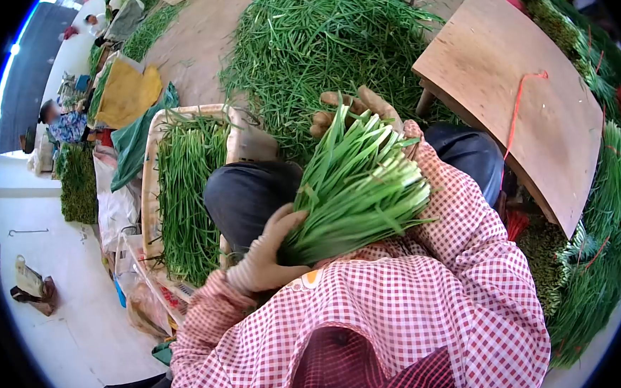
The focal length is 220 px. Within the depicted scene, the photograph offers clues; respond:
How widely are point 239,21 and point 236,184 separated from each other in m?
1.121

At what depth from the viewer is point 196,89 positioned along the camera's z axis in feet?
3.376

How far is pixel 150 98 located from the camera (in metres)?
1.150

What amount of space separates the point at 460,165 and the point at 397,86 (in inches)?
17.23

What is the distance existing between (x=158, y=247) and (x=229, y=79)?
0.877 meters

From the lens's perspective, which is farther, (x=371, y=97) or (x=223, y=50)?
(x=223, y=50)

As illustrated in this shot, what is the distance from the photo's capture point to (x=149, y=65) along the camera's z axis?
3.984ft

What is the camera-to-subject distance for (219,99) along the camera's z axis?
3.150 feet

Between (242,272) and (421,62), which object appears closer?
(242,272)

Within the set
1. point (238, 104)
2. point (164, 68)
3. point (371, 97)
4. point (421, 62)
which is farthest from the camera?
point (164, 68)

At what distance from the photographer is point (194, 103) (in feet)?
3.376

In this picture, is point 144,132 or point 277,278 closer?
point 277,278

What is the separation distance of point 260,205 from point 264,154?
393 millimetres

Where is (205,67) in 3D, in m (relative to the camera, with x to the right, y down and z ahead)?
(-0.623, -0.724, 1.000)

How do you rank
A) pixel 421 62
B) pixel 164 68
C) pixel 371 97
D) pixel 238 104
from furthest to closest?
pixel 164 68 > pixel 238 104 > pixel 421 62 > pixel 371 97

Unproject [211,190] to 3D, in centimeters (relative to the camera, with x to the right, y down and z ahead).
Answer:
(-20.1, -0.4, 41.1)

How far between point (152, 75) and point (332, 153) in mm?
1751

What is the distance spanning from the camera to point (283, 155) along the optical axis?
0.873m

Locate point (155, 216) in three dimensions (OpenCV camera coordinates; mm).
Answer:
(-644, 101, 732)

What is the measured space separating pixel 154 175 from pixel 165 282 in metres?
0.429

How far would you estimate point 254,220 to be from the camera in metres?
0.424

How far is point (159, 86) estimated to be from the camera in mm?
1136

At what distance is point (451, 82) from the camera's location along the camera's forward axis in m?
0.322
